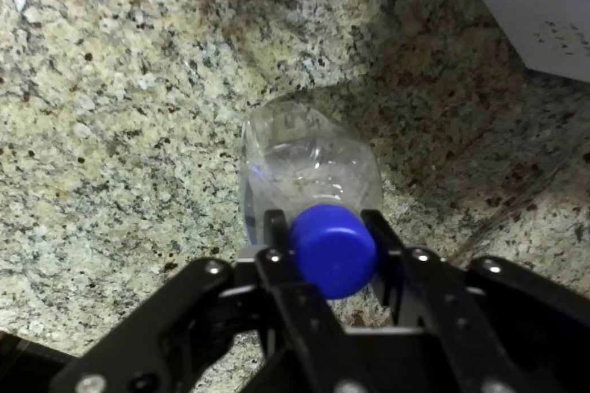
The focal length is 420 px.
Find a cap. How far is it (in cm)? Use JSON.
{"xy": [335, 249], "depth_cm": 14.1}
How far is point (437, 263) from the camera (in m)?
0.12
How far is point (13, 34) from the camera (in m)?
0.27
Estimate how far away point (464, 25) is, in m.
0.33
